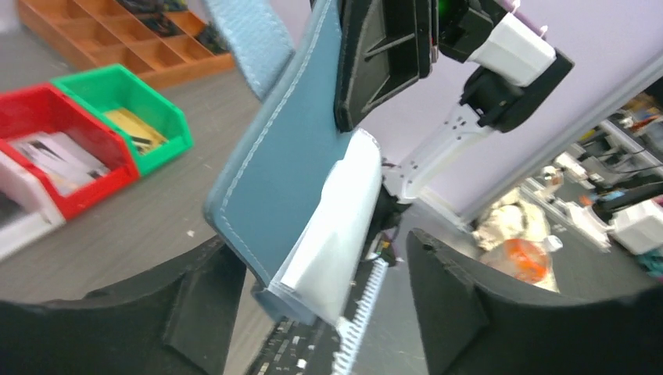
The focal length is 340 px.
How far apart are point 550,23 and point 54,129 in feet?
2.99

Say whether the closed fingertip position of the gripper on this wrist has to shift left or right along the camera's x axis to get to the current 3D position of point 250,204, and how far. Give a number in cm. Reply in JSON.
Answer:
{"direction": "left", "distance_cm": 2.0}

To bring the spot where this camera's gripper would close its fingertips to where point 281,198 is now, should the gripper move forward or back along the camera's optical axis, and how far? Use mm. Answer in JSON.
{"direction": "back", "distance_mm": 42}

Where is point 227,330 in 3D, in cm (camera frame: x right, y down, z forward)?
(-3.7, 5.0, 11.9)

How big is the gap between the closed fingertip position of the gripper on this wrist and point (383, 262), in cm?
57.9

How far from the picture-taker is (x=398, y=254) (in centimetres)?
73.4

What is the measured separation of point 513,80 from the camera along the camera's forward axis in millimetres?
433

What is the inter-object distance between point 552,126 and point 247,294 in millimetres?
740

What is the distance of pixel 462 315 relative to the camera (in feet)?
0.28

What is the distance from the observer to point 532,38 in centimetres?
37.4

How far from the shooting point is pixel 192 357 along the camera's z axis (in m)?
0.09

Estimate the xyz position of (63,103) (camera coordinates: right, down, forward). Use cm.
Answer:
(-39.4, -12.7, 49.2)

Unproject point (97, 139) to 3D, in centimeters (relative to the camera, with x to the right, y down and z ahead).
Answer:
(-35.2, -7.6, 50.4)

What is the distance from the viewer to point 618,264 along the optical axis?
347.1 centimetres

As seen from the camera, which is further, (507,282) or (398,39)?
(398,39)

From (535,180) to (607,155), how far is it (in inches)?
19.80

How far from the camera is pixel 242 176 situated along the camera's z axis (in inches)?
3.47

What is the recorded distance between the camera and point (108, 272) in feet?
1.46

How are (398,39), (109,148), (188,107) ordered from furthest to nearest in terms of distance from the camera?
1. (188,107)
2. (109,148)
3. (398,39)

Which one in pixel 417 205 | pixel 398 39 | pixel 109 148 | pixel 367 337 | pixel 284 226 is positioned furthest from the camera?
pixel 417 205

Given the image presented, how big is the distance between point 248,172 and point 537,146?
2.867ft

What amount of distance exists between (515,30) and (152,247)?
536mm

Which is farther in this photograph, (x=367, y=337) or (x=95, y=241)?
(x=367, y=337)

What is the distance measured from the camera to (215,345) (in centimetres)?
10.7

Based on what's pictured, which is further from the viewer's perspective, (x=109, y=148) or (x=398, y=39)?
(x=109, y=148)

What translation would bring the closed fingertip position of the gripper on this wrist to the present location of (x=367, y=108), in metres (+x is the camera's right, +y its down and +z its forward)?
(0.019, -0.054, 0.003)

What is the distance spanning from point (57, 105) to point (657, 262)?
5111 mm
